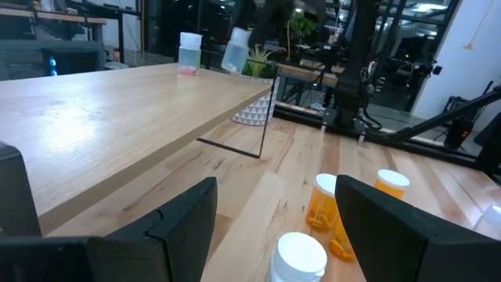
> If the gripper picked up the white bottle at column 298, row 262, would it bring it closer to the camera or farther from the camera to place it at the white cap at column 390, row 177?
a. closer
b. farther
b
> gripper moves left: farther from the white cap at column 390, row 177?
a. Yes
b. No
a
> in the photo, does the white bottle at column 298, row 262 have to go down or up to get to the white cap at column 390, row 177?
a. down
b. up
b
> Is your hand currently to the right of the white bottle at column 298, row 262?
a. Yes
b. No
b
